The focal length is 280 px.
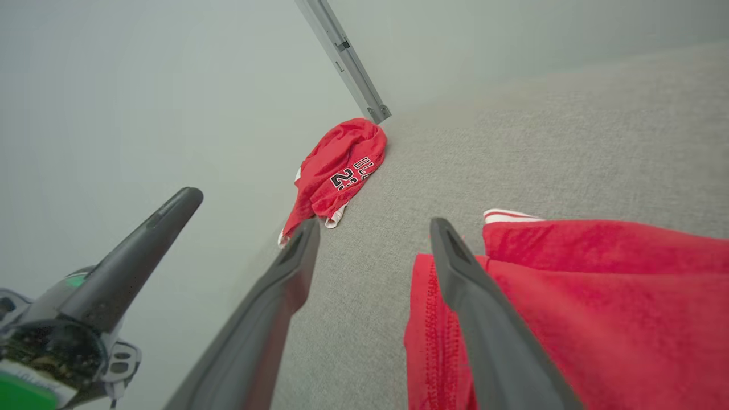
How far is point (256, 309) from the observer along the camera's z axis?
0.070 meters

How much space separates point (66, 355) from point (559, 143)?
0.355m

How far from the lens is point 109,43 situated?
0.576 m

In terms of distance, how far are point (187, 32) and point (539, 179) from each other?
32.26 inches

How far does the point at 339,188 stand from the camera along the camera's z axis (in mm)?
403

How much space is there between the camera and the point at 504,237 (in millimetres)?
169

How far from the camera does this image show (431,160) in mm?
338

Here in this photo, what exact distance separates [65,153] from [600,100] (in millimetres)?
892

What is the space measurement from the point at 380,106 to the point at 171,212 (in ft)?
3.391

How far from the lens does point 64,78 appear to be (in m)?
0.536

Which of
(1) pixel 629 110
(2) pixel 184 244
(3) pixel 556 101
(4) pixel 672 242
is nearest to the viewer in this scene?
(4) pixel 672 242

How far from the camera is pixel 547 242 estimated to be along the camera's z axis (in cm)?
15.8

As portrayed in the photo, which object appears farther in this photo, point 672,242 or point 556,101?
point 556,101

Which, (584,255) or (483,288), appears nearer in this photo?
(483,288)

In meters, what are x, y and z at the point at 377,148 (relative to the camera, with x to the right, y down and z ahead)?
(0.020, -0.082, 0.420)

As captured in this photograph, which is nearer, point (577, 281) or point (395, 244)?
point (577, 281)

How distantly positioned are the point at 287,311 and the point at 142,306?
2.676ft

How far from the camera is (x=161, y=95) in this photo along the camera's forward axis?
648 millimetres

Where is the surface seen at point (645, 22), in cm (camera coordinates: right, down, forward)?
(53.2, -34.5, 50.1)

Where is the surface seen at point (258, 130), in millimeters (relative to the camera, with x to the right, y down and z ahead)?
(-298, -207, 792)

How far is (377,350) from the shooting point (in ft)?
0.696

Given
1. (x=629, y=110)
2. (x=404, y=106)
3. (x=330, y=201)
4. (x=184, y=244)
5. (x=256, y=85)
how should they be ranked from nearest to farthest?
(x=629, y=110) < (x=330, y=201) < (x=184, y=244) < (x=256, y=85) < (x=404, y=106)

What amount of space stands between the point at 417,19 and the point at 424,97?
244 mm
